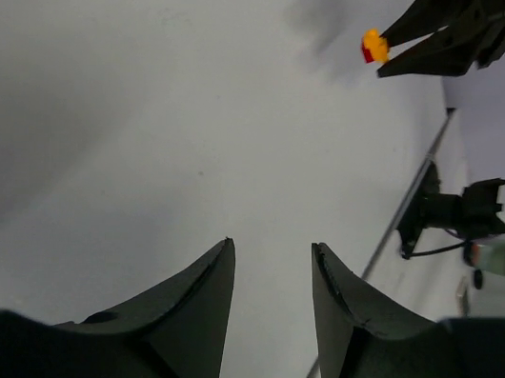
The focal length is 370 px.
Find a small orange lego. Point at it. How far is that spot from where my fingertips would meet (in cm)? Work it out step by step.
Where the fingertips would meet: pixel (271, 248), depth ≈ 14.9 cm
Small orange lego: pixel (375, 49), depth ≈ 30.8 cm
Forward = object depth − fingertip depth = 30.8 − 14.9 = 15.9 cm
Right of the fingertips ≈ 8.0 cm
Down from the fingertips ≈ -14.7 cm
Distance = √(forward² + right² + down²) = √(15.9² + 8.0² + (-14.7)²) = 23.1 cm
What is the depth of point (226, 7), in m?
0.297
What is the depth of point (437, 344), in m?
0.033
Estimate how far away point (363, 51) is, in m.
0.312
